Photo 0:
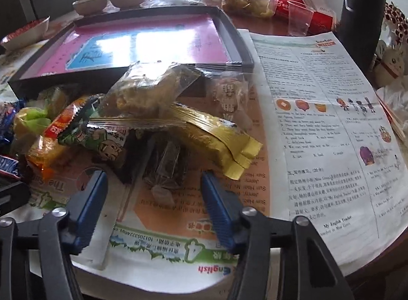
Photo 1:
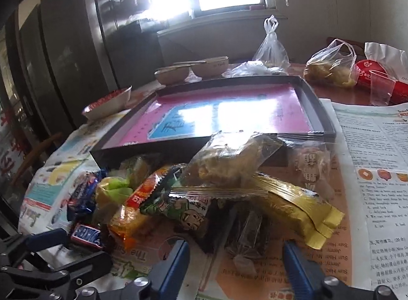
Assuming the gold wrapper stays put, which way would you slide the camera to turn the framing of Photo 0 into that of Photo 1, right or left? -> left
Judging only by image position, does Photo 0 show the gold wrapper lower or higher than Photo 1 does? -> higher
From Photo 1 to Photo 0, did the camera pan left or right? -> right
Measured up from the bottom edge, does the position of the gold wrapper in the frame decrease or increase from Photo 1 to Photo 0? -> increase
